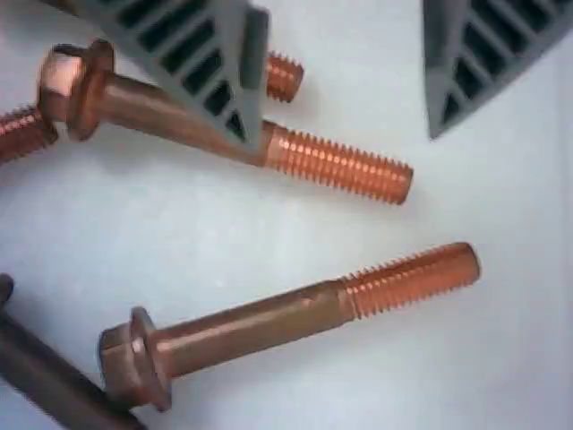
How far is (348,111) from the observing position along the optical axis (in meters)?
0.17

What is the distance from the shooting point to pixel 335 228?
0.599 ft

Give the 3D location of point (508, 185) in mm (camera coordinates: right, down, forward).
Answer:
(102, -10, 179)

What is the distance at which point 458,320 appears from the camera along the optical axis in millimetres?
191

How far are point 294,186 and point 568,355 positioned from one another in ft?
0.51

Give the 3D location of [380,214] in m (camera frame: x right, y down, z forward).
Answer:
(0.046, 0.002, 0.181)

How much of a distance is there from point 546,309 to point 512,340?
0.02 metres

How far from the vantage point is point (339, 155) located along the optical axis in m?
0.15

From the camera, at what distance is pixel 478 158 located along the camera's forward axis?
0.580 feet

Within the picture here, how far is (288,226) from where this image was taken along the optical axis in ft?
0.60

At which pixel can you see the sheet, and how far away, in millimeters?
(269, 233), 182 millimeters

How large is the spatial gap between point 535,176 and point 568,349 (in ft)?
0.29

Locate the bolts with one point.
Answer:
[269, 327]

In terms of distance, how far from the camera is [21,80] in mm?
166

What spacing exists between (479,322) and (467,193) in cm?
6.1

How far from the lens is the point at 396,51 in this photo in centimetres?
16.8
